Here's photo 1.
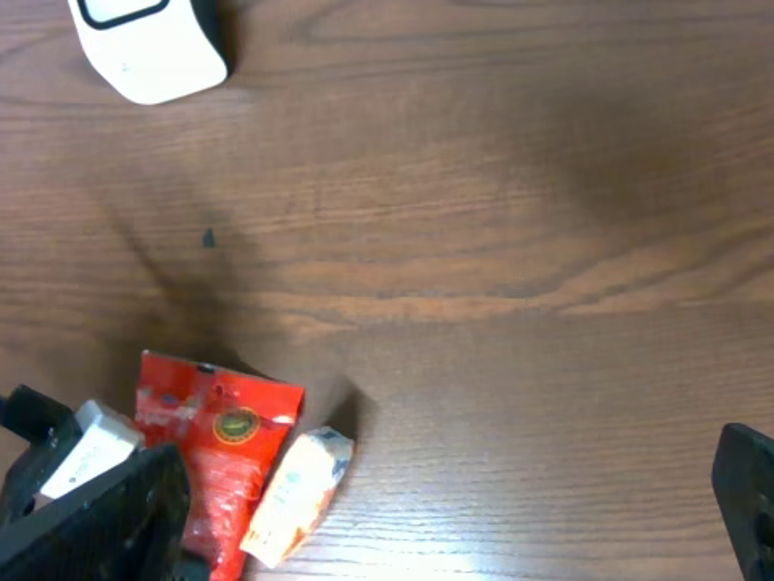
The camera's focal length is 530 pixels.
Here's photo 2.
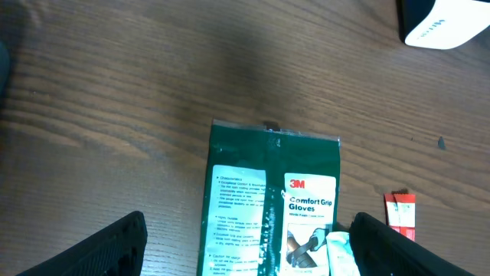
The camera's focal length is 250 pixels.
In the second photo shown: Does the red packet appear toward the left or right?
right

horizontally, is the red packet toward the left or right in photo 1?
left

